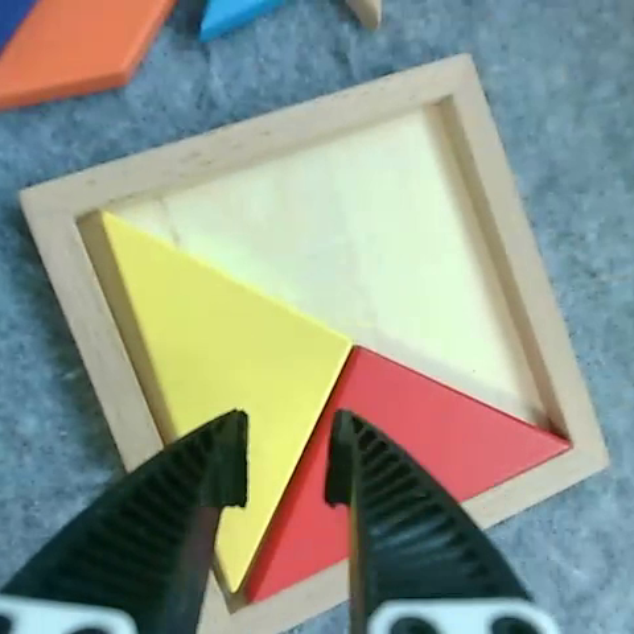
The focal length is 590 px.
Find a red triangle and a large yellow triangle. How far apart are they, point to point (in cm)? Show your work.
Red triangle: at (473, 445), depth ≈ 15.9 cm
Large yellow triangle: at (214, 346), depth ≈ 14.5 cm
Difference in the image plane ≈ 7.3 cm
Depth difference = 15.9 − 14.5 = 1.4 cm
Total distance = √(difference in the image plane² + depth difference²) = √(7.3² + 1.4²) = 7.4 cm
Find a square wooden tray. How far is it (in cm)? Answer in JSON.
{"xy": [444, 89], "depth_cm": 16.2}
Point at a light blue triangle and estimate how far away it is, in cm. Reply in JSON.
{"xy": [214, 23], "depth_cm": 14.7}
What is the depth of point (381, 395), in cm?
15.4
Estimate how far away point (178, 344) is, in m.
0.14
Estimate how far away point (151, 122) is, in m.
0.15
